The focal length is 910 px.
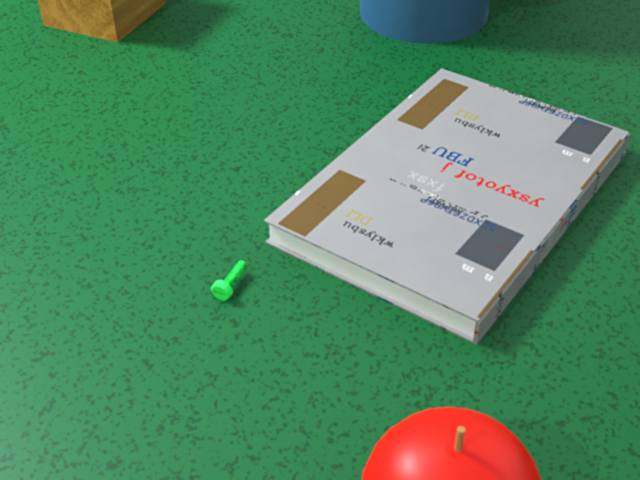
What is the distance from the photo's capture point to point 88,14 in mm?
600

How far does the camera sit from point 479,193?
45.6 centimetres

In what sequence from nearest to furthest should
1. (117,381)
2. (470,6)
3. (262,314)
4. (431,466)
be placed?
1. (431,466)
2. (117,381)
3. (262,314)
4. (470,6)

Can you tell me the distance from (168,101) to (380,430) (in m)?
0.270

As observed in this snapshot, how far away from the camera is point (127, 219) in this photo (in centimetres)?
46.7

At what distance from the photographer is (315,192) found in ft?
1.503

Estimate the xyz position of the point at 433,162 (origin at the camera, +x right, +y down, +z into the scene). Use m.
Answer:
(0.059, -0.041, 0.476)

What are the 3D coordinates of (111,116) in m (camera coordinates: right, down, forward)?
(-0.123, -0.073, 0.538)

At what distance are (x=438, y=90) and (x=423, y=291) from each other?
0.548 feet

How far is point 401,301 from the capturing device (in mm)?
417

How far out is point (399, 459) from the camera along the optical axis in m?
0.294

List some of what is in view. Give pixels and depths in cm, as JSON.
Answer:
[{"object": "book", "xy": [450, 200], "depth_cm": 45.2}]

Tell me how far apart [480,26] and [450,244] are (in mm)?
238

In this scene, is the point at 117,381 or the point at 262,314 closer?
the point at 117,381

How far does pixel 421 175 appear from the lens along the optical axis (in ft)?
1.534

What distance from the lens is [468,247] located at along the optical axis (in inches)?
16.76

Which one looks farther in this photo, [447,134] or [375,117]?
[375,117]

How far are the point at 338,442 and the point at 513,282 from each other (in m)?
0.112
